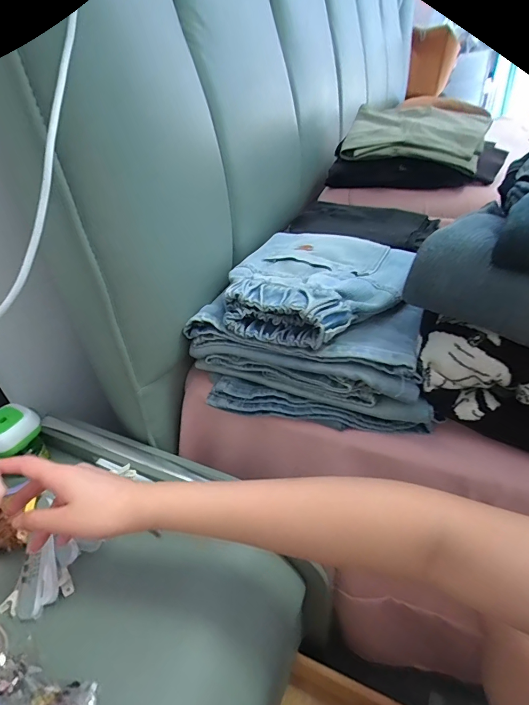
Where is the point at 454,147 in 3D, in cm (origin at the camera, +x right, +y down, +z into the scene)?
(30.8, -33.2, 64.9)

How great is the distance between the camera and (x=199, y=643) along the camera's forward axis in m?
0.382

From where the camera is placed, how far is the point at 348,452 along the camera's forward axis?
16.53 inches

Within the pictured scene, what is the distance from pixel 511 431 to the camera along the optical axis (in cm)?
36.0

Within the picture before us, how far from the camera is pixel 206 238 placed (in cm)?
49.9

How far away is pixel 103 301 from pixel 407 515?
0.311m

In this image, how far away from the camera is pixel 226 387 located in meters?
0.448

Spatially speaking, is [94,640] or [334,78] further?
[334,78]

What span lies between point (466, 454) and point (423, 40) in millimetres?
2303

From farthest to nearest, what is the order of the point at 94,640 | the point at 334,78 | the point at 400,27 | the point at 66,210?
the point at 400,27
the point at 334,78
the point at 94,640
the point at 66,210

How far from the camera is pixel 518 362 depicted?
330 millimetres

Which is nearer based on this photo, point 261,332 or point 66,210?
point 66,210

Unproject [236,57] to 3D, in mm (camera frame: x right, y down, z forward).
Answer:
(-45, -472, 642)

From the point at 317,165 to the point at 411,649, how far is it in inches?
31.59

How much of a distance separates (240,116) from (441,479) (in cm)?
65.8

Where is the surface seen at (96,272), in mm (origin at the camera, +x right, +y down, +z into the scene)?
(-150, -71, 358)

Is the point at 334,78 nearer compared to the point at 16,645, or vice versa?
the point at 16,645

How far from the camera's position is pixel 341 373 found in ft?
1.228

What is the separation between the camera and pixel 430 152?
66.1 centimetres

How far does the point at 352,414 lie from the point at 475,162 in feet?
1.684

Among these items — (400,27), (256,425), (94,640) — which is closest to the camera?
(94,640)

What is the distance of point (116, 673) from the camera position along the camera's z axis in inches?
13.78

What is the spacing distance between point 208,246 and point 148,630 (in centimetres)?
41.6
